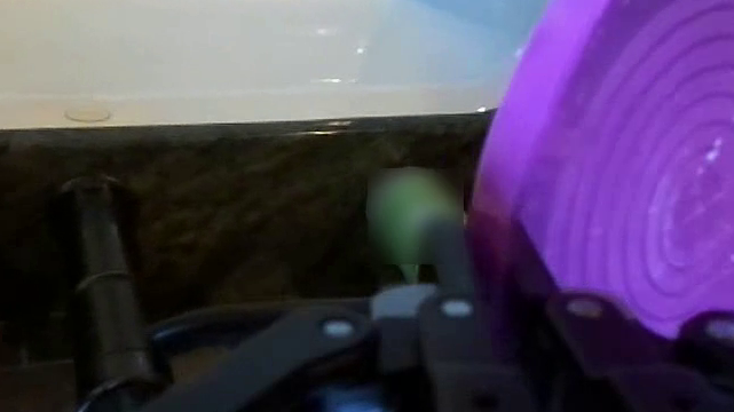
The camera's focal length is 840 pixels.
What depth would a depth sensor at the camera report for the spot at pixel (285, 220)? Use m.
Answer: 0.654 m
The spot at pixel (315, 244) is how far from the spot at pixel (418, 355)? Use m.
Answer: 0.574 m
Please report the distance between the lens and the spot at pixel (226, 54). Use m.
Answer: 0.677 m
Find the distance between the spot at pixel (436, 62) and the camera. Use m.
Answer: 0.737 m
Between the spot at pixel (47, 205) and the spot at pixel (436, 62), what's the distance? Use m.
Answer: 0.351 m
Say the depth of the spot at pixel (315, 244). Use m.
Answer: 0.680 m
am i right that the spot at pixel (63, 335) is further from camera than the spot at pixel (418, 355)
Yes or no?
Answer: yes
